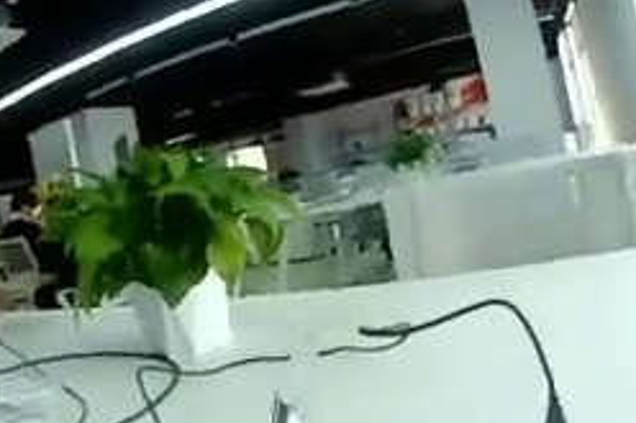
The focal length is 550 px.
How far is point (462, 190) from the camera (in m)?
1.019
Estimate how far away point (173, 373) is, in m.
0.706
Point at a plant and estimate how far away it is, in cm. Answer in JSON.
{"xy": [173, 219], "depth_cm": 69.0}
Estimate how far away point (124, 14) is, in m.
4.011
